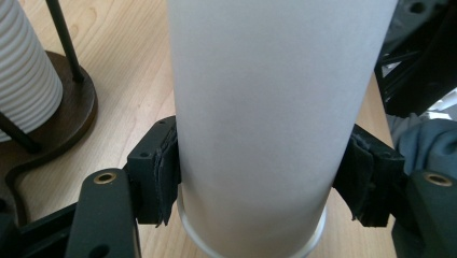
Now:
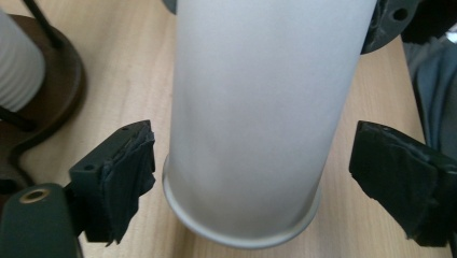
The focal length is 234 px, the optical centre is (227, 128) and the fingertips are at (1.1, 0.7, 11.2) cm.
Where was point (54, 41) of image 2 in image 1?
[76, 76]
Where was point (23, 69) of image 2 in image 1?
[44, 95]
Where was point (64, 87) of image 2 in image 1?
[75, 116]
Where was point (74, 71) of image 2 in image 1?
[88, 104]
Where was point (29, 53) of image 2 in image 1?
[53, 80]
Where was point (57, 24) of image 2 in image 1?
[82, 62]
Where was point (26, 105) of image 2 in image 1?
[36, 129]
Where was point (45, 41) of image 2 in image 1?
[69, 75]
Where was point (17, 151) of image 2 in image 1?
[17, 171]
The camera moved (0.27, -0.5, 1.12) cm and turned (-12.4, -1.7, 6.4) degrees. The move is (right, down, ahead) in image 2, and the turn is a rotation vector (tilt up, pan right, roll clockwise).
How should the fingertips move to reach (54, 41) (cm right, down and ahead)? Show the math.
Same point in image 1: (76, 76)
Lens distortion: small
Without the rotation = (76, 76) rotated by (12.4, 1.7, -6.4) degrees = (68, 39)
Shift in x = 68 - 54 = 14 px
Pixels from centre = 68 - 227 = -159 px
Depth = (focal length * move right - pixels from centre * move ahead) / shift = (234 * 0.27 - (-159) * 1.12) / 14 = (63.18 - (-178.08)) / 14 = 241.26 / 14 = 17.2 cm
Right of the camera ≈ -12.9 cm
Down from the camera ≈ -6.5 cm
Offset = (right, down, depth) - fingertips = (-12.9, -6.5, 17.2) - (1.1, 0.7, 11.2) = (-14.0, -7.2, 6.0) cm
Would the fingertips close on that exact spot? no
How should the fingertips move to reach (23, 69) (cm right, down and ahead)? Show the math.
Same point in image 1: (44, 95)
Lens distortion: small
Without the rotation = (44, 95) rotated by (12.4, 1.7, -6.4) degrees = (42, 64)
Shift in x = 42 - 23 = 19 px
Pixels from centre = 42 - 227 = -185 px
Depth = (focal length * move right - pixels from centre * move ahead) / shift = (234 * 0.27 - (-185) * 1.12) / 19 = (63.18 - (-207.2)) / 19 = 270.38 / 19 = 14.2 cm
Right of the camera = (x - centre x) * depth / focal length = (23 - 227) * 14.2 / 234 = -12.4 cm
Down from the camera = (y - centre y) * depth / focal length = (69 - 128) * 14.2 / 234 = -3.6 cm
Offset = (right, down, depth) - fingertips = (-12.4, -3.6, 14.2) - (1.1, 0.7, 11.2) = (-13.5, -4.3, 3.0) cm
Would the fingertips close on that exact spot? no
